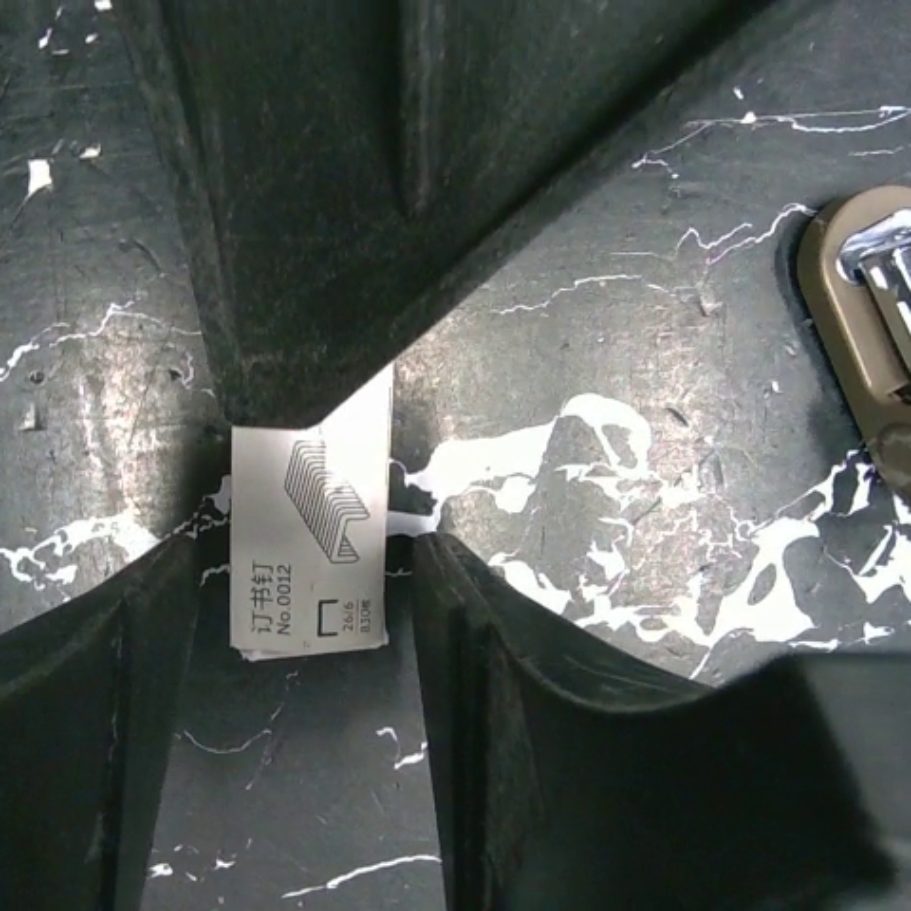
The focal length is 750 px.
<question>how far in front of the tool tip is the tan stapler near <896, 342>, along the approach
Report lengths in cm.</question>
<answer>2.5 cm.</answer>
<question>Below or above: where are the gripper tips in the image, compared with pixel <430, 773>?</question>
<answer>The gripper tips appear above pixel <430, 773> in the image.</answer>
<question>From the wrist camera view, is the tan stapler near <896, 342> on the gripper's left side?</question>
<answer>No</answer>
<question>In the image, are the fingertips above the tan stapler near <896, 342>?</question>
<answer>No.</answer>
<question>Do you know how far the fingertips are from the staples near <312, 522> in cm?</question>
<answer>Distance is 1.5 cm.</answer>
